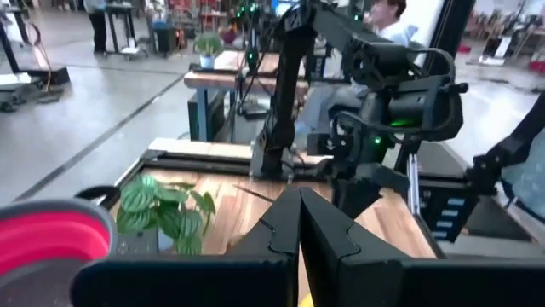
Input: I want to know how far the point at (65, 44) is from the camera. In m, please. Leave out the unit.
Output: 5.09
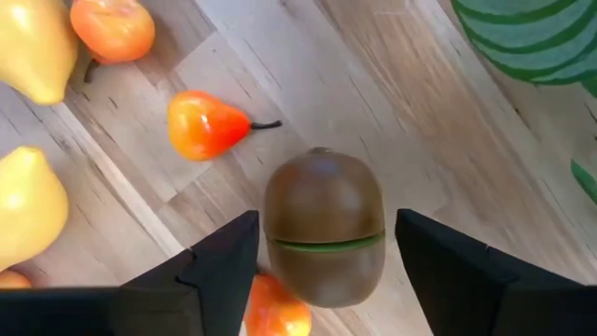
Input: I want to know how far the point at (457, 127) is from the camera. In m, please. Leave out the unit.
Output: 0.14
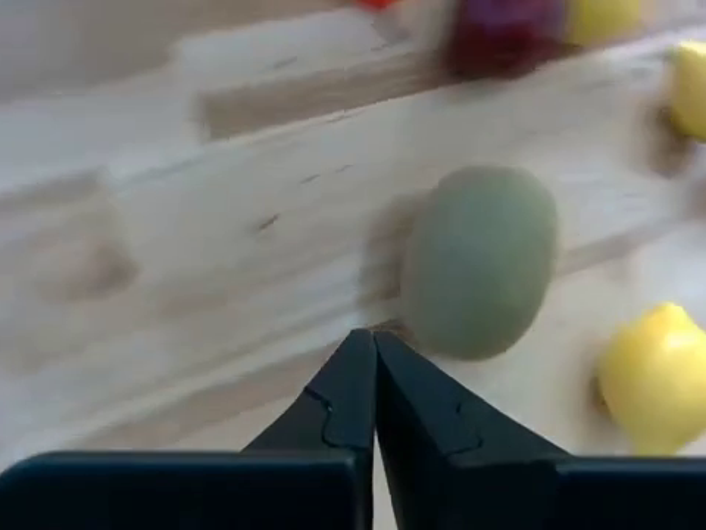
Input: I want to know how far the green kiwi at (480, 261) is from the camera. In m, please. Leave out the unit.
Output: 0.17
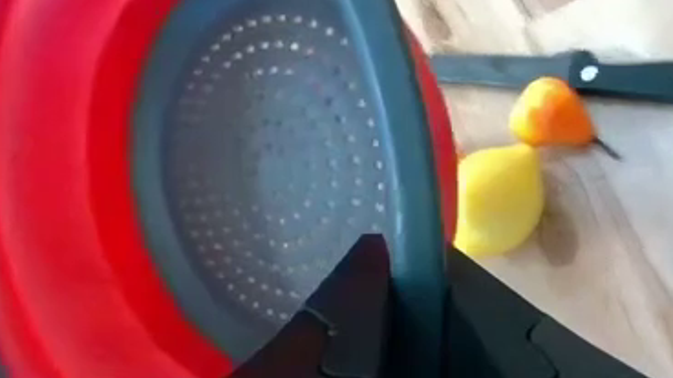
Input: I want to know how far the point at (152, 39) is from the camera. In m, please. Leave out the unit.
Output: 0.20
